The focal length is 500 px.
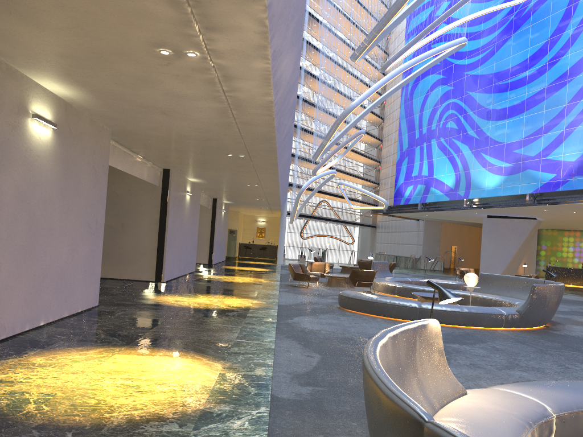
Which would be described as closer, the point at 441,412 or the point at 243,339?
the point at 441,412

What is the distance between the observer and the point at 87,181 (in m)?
8.84

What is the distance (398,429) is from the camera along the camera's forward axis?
1.83 meters

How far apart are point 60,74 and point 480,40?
104 feet

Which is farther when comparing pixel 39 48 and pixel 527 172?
pixel 527 172

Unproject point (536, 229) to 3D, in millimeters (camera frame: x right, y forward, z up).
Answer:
(15712, 32422, 395)

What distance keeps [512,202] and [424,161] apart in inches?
422

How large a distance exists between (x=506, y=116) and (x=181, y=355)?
28252 mm

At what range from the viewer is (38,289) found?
24.1 ft

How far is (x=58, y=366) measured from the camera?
550 cm

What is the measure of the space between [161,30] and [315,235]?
5502 centimetres

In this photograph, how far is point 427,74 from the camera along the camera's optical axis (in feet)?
124

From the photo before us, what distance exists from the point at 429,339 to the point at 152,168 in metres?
11.9

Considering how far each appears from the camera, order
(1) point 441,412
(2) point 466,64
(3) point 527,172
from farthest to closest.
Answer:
1. (2) point 466,64
2. (3) point 527,172
3. (1) point 441,412

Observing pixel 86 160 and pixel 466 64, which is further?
pixel 466 64

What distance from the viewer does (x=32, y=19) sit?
4769 mm

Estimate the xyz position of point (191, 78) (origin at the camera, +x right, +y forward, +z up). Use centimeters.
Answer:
(-125, 625, 195)

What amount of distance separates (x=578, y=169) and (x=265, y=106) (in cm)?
2238

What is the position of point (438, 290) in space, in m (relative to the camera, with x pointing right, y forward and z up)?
(1.20, 4.13, -0.45)

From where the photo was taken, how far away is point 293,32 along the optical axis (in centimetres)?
576

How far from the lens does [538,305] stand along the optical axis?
10622mm

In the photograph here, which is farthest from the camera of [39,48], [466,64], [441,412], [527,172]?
[466,64]

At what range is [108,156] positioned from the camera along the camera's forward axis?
9.79 meters
